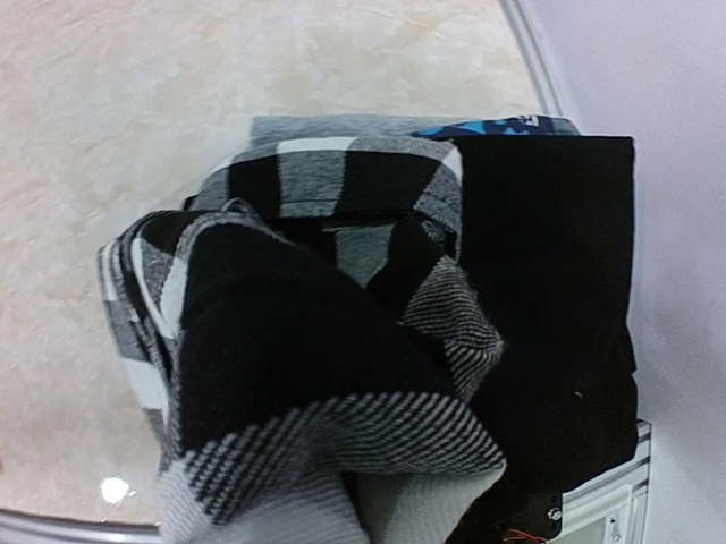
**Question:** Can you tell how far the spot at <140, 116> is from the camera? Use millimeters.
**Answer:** Roughly 279 millimeters.

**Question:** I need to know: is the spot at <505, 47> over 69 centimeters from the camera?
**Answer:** No.

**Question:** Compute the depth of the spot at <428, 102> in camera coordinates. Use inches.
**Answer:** Roughly 11.7 inches.

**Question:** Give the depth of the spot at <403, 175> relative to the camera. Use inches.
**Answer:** Roughly 4.8 inches.

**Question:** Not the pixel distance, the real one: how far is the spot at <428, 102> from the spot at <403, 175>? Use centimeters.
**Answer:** Roughly 21.0 centimeters.

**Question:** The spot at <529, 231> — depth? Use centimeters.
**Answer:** Roughly 22.1 centimeters.

